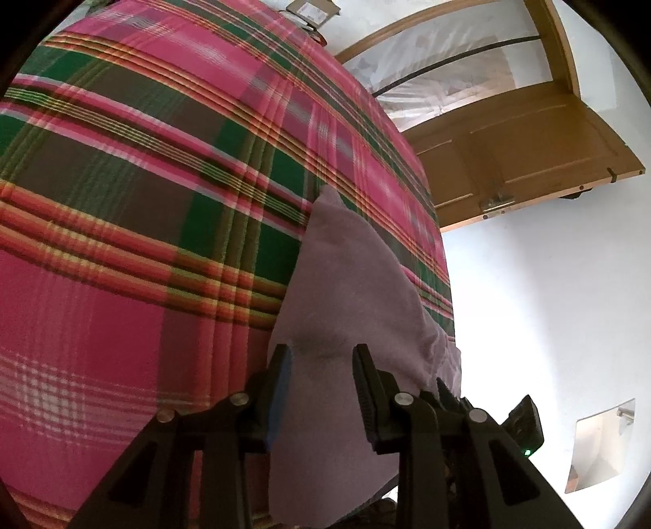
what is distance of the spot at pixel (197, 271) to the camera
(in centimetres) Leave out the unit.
11.9
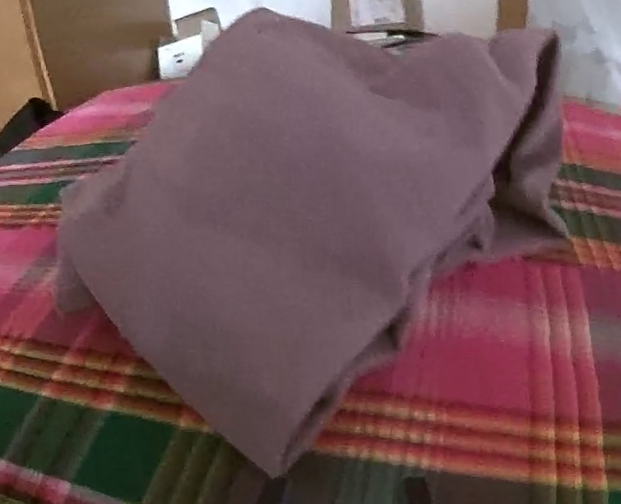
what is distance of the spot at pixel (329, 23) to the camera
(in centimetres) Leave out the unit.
134.9
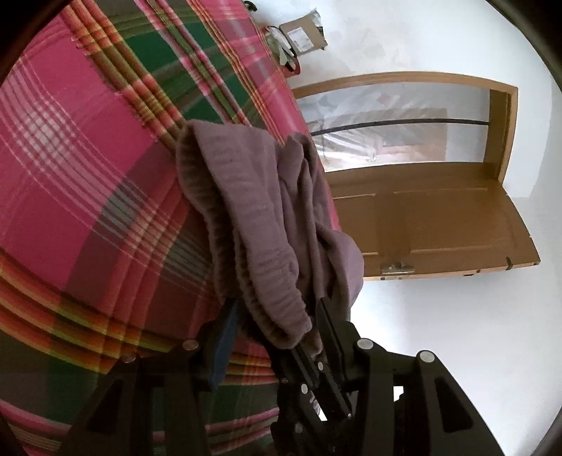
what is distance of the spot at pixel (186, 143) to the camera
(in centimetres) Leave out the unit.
12.5
